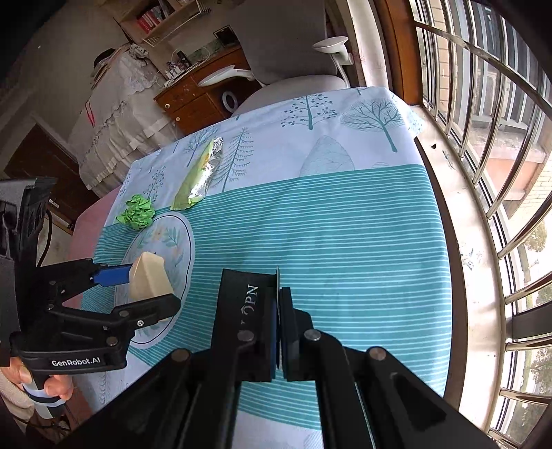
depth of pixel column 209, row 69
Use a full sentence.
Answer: The distance between the lens and pixel column 209, row 69 is 0.823 m.
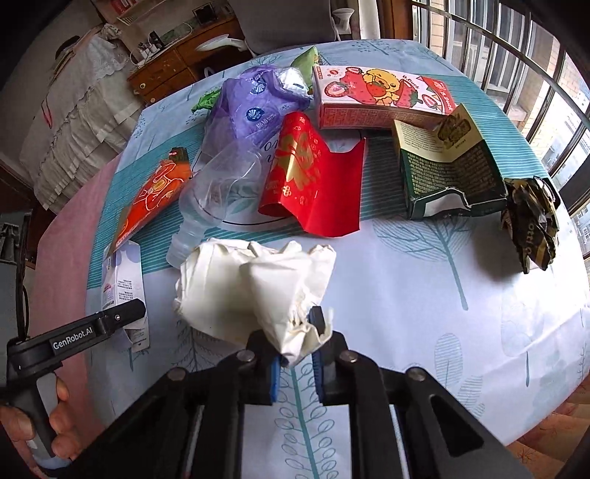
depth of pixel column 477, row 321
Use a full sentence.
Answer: The distance between the lens and pixel column 477, row 321 is 0.116 m.
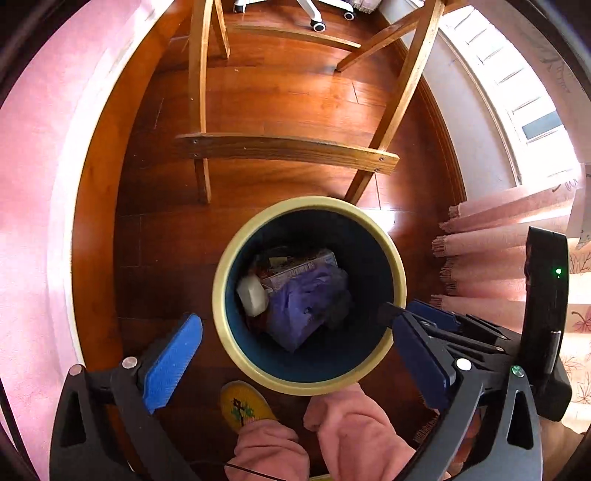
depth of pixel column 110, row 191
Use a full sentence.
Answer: The distance between the lens and pixel column 110, row 191 is 0.258 m.
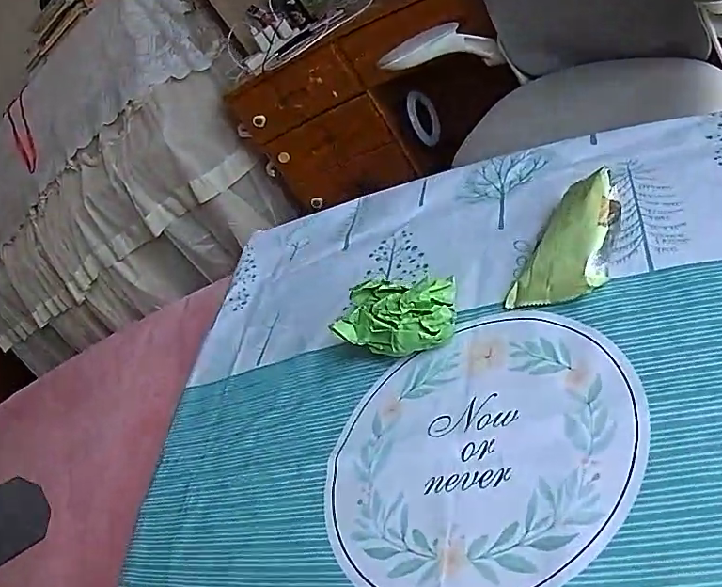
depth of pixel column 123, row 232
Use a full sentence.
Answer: The distance between the lens and pixel column 123, row 232 is 1.658 m.
